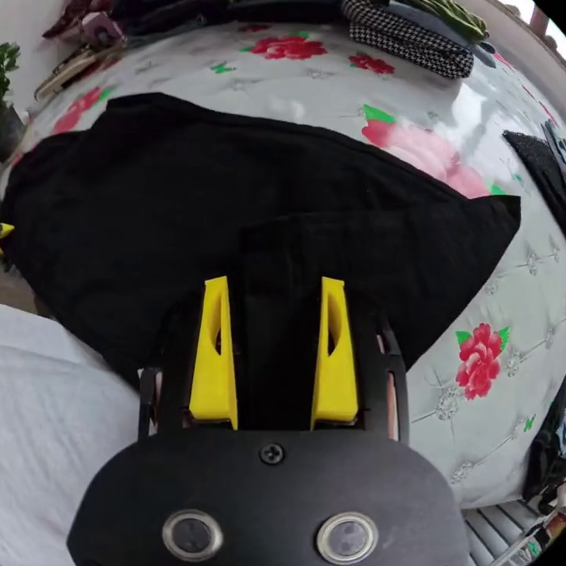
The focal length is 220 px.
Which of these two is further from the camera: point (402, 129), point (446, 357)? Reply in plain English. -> It would be point (402, 129).
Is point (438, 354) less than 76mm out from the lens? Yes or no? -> no
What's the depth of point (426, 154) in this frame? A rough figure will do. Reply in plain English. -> Somewhere near 207mm.
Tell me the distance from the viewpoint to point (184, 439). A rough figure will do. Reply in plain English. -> The camera is 44mm from point (184, 439).
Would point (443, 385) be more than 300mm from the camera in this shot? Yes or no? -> no
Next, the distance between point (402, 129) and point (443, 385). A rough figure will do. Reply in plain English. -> Around 295mm.
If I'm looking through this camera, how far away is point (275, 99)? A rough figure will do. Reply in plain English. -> Point (275, 99) sits about 232mm away.
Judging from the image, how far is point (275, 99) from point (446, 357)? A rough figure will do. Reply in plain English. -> Around 361mm, point to point.
